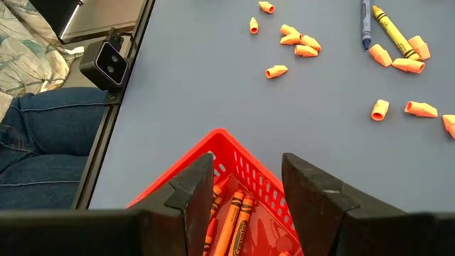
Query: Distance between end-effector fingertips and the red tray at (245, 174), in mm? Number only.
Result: 80
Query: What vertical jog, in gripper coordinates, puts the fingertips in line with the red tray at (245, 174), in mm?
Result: 46 down
